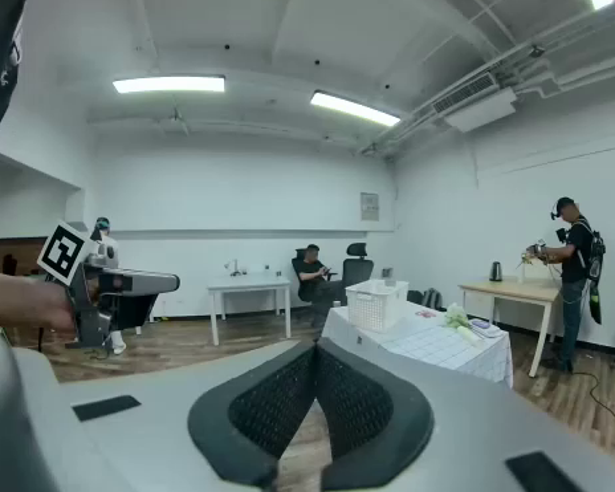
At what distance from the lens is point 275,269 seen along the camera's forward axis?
3.374 metres

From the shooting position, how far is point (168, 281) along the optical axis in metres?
0.250

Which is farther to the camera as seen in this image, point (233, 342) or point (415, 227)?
point (415, 227)

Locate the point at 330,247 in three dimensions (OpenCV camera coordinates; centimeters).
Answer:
(42.6, 2.6, 366.6)

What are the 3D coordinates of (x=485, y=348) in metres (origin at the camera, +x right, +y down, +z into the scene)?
(0.767, 0.450, 0.637)

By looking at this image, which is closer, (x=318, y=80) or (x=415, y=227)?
(x=318, y=80)

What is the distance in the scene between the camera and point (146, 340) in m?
2.142

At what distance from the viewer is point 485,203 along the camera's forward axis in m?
2.264

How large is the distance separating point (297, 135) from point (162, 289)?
366.2cm

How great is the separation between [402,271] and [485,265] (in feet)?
5.616

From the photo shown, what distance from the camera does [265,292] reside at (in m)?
3.335

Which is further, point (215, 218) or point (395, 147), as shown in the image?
point (395, 147)

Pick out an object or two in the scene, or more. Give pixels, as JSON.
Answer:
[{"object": "person", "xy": [573, 268]}]

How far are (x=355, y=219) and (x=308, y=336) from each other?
2.291 metres

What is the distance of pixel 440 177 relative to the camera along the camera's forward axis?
296.0 centimetres

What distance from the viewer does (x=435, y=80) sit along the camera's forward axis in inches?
79.05

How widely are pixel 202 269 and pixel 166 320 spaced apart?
106.9cm

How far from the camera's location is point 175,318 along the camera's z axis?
2888 mm
